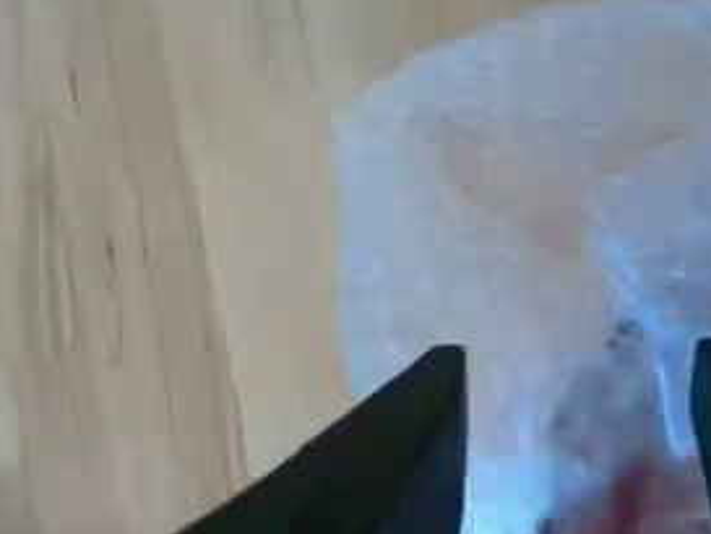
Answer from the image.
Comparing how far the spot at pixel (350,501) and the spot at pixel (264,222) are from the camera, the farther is the spot at pixel (264,222).
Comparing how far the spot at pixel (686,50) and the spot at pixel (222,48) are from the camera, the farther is the spot at pixel (222,48).
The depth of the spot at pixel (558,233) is 22cm.
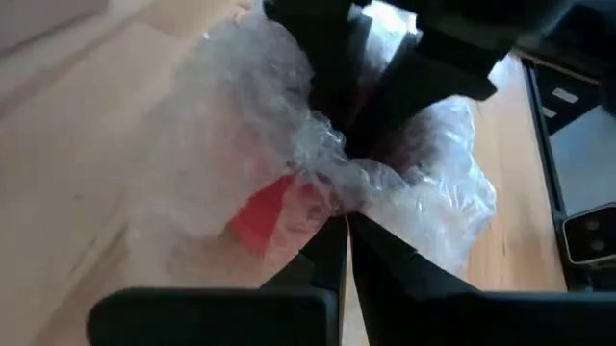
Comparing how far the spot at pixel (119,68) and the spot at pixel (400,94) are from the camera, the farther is the spot at pixel (119,68).
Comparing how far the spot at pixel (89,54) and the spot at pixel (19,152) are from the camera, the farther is the spot at pixel (89,54).
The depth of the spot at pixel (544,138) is 36cm.
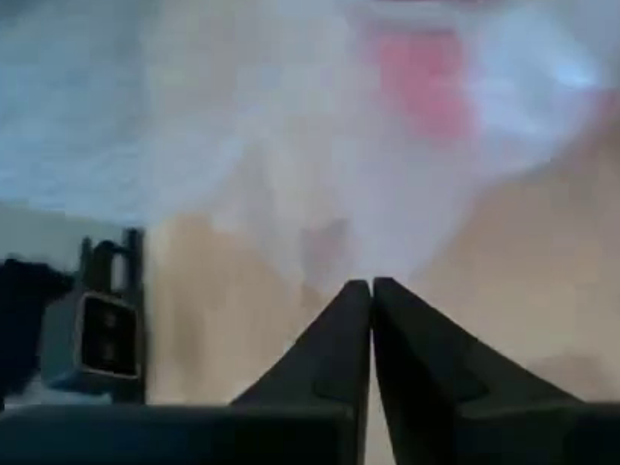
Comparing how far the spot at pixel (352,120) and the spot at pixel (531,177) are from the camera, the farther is the spot at pixel (352,120).
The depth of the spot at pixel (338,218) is 28cm.
